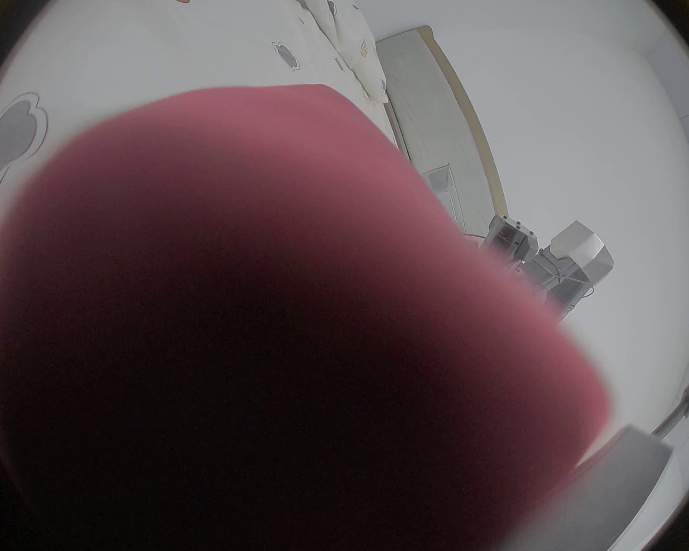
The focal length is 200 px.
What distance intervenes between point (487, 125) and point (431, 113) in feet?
1.053

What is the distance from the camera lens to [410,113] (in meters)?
0.750

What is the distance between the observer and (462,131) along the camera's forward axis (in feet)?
2.187

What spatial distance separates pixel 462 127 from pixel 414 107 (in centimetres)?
24.9

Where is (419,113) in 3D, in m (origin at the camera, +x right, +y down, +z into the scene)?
(0.341, -0.757, 0.730)

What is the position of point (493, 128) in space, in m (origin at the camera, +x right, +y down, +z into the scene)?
(0.741, -0.737, 0.695)

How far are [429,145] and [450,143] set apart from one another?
0.097 meters

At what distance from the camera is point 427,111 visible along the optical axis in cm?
70.9

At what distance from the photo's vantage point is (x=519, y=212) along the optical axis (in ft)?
2.414

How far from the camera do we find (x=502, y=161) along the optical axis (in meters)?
0.719

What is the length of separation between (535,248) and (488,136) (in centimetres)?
100.1

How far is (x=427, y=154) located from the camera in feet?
2.512

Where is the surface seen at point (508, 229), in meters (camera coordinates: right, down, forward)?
(0.187, -0.053, 0.182)

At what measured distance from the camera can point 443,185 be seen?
0.442 m

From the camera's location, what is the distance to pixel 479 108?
699 mm

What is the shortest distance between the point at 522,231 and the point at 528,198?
92.4 centimetres

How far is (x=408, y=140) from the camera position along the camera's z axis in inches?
31.12
